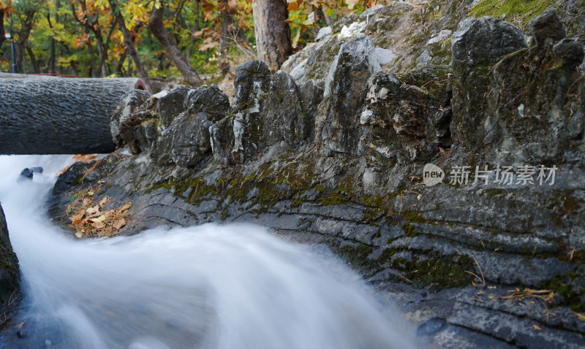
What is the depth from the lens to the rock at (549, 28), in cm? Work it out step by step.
Edges: (530, 30), (562, 24)
True span across the line of sight ~ 16.7 cm
Span in the image = sqrt((562 - 530)**2 + (30 - 24)**2) = 33 px
Focal length ~ 400 px
Distance from the camera = focal length * true span / span in the image = 400 * 16.7 / 33 = 202.4 cm
